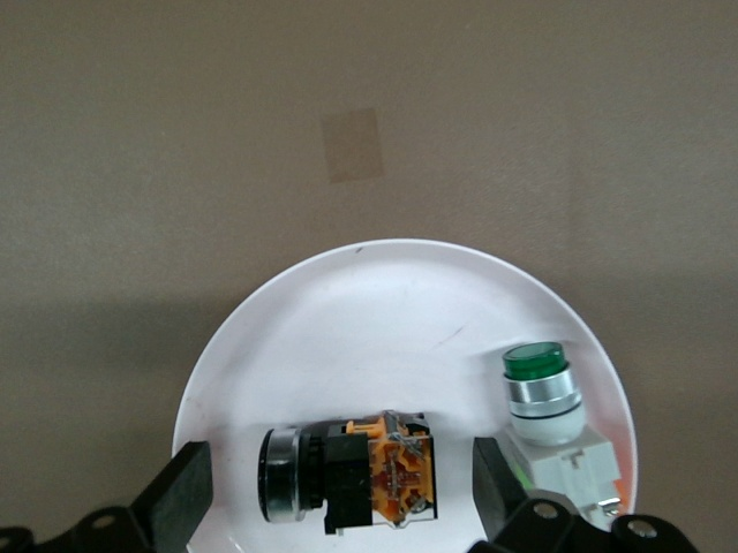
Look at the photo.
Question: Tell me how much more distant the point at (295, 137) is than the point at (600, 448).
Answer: 3.4 cm.

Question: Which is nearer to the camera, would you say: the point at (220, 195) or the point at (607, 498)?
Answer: It's the point at (607, 498).

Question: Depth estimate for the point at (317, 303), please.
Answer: 18.8 cm or so.

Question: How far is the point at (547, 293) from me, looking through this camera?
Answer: Looks like 17.3 cm.

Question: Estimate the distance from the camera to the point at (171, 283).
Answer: The point at (171, 283) sits about 19.3 cm away.

